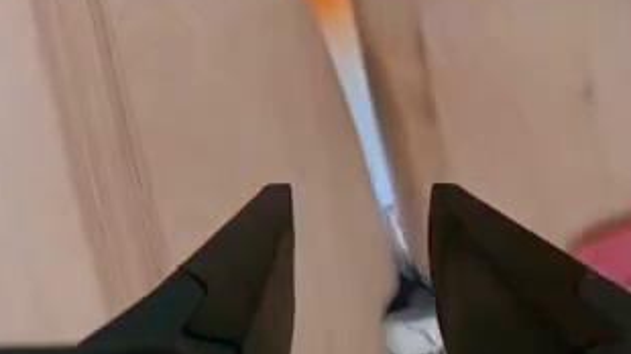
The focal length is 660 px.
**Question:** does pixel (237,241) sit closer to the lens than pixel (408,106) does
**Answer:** Yes

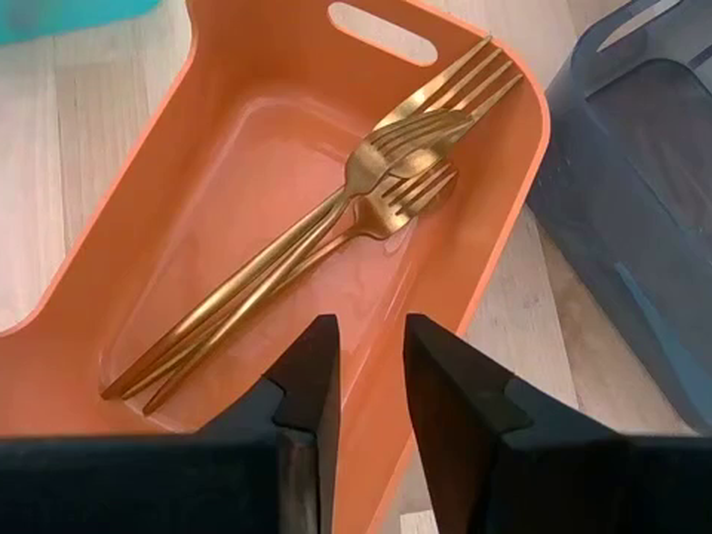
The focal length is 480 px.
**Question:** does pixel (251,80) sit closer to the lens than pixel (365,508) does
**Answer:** No

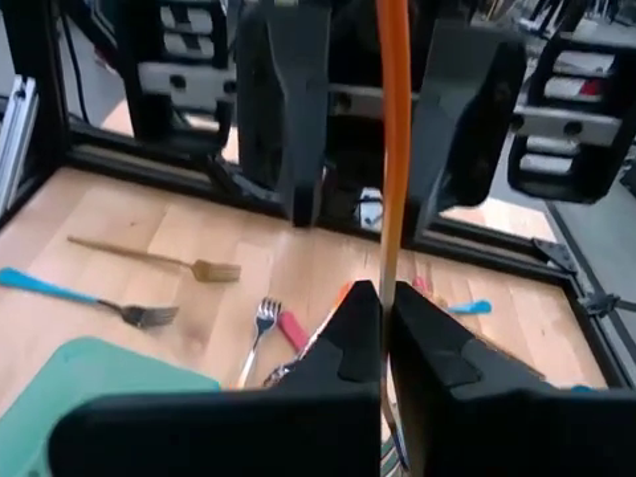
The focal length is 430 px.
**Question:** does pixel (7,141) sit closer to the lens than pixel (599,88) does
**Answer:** No

